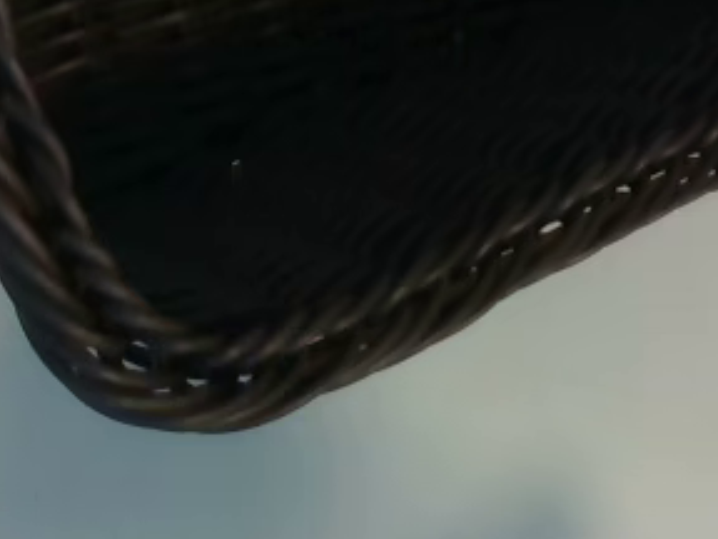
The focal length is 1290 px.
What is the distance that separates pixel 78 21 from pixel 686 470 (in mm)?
237

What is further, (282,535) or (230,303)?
(282,535)

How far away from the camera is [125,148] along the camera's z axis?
266 mm

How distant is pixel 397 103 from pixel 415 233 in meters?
0.071

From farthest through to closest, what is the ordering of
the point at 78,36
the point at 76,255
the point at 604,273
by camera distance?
the point at 604,273
the point at 78,36
the point at 76,255

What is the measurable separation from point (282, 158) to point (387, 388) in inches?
2.87

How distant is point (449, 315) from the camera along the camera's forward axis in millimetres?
228

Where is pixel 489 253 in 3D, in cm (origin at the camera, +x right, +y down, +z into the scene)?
(2.3, -0.3, 23.2)

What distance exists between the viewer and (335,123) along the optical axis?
0.951 feet

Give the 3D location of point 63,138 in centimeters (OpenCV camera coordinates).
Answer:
(-5.9, -2.6, 25.8)

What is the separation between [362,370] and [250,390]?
0.023m

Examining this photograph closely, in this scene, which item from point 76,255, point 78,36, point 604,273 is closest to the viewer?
point 76,255

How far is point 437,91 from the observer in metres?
0.298

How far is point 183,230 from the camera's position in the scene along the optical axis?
0.837 feet

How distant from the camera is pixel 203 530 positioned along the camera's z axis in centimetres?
29.5

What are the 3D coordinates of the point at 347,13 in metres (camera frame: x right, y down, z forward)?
(-0.003, -0.058, 0.294)

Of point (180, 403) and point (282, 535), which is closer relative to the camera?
point (180, 403)

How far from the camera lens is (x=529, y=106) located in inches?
10.93

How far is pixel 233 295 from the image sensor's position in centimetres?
22.0

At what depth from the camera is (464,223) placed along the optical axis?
233mm

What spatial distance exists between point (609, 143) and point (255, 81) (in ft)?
0.260

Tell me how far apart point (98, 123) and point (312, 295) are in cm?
7.1

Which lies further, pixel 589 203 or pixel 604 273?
pixel 604 273
